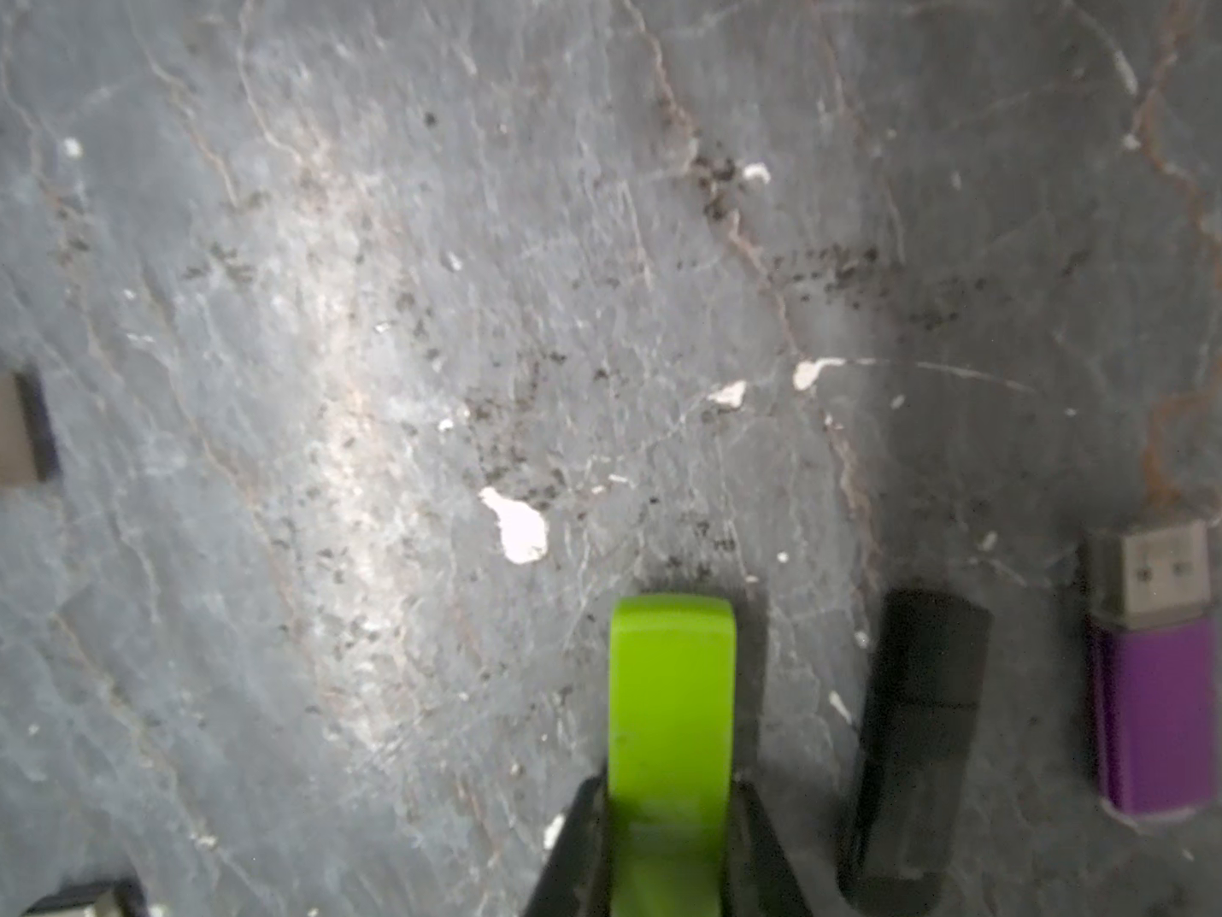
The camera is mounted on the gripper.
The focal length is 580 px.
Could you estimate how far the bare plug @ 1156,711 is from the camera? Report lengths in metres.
0.09m
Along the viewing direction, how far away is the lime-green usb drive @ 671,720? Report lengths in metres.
0.09m
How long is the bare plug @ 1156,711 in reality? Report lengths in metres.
0.05m
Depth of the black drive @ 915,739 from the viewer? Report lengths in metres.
0.09m
